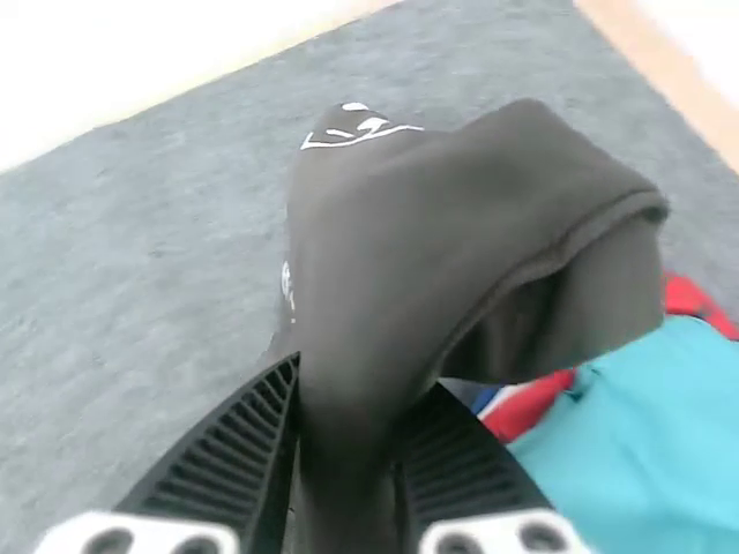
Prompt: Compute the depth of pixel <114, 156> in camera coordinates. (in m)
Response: I'd estimate 0.397 meters.

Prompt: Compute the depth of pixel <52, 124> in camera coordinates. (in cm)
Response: The depth is 39.2 centimeters.

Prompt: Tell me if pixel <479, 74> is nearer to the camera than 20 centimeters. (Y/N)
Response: N

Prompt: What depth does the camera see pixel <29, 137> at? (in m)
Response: Depth: 0.388 meters.

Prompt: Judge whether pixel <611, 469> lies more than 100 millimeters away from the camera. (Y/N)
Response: Y

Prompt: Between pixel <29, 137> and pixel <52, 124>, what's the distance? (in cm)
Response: My estimate is 1.9 centimeters.

